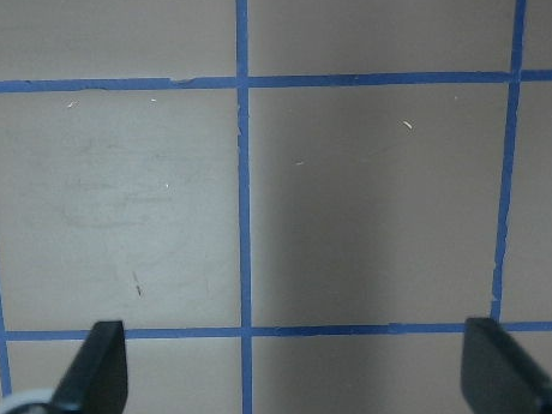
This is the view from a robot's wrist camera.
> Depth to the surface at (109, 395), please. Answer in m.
It's about 0.129 m away.
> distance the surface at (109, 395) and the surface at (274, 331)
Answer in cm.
It comes to 42.6 cm.
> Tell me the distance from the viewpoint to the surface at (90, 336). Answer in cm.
It's about 13.2 cm away.
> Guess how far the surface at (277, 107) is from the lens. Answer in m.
That's 0.497 m.
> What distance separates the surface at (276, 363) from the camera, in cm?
It's about 55.4 cm away.
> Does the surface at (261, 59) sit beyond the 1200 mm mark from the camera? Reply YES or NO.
NO
